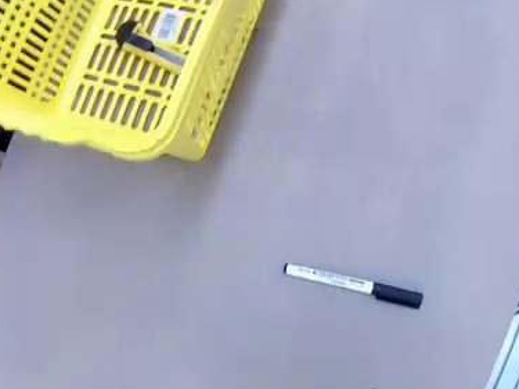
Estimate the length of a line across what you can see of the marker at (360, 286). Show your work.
Physical size ≈ 13.8 cm
Edges: (284, 267), (421, 301)
Size in pixels = √((421 − 284)² + (301 − 267)²) = 141 px
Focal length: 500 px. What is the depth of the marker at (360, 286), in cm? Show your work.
Depth = focal length × physical size / size in pixels = 500 × 13.8 / 141 = 48.9 cm
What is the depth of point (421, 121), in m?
0.456
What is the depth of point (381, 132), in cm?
46.7
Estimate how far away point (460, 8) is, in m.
0.444
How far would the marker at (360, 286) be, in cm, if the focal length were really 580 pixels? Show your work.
Depth = focal length × physical size / size in pixels = 580 × 13.8 / 141 = 56.8 cm
